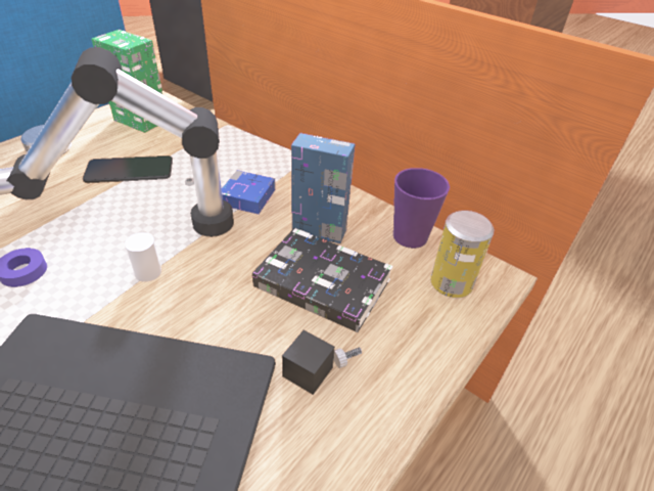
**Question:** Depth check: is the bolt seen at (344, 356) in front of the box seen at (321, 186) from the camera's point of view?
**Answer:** yep

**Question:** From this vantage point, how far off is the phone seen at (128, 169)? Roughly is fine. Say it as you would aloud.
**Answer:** ninety-two centimetres

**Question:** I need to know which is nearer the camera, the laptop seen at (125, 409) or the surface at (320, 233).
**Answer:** the laptop seen at (125, 409)

